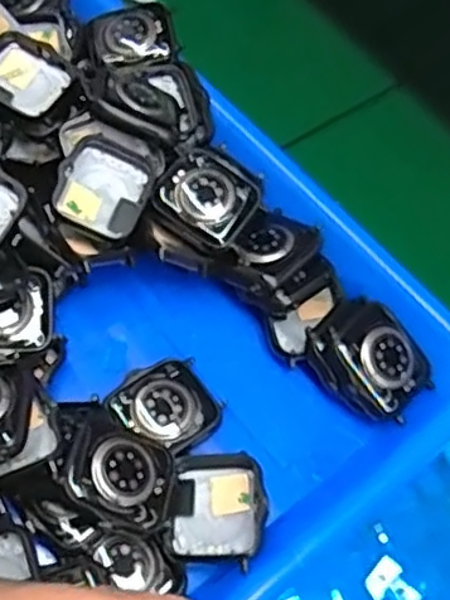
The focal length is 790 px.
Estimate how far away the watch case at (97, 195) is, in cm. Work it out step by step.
Opposite edges: (58, 168), (144, 207)
True size: about 4.0 cm
Size in pixels = sqrt((144 - 58)^2 + (207 - 168)^2) = 94 px
Depth = focal length * true size / size in pixels = 790 * 4.0 / 94 = 33.6 cm
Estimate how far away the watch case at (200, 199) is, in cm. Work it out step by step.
Opposite edges: (169, 167), (243, 227)
True size: about 4.1 cm
Size in pixels = sqrt((243 - 169)^2 + (227 - 167)^2) = 95 px
Depth = focal length * true size / size in pixels = 790 * 4.1 / 95 = 34.1 cm
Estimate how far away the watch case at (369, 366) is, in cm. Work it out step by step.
Opposite edges: (312, 328), (402, 420)
True size: about 5.3 cm
Size in pixels = sqrt((402 - 312)^2 + (420 - 328)^2) = 129 px
Depth = focal length * true size / size in pixels = 790 * 5.3 / 129 = 32.5 cm
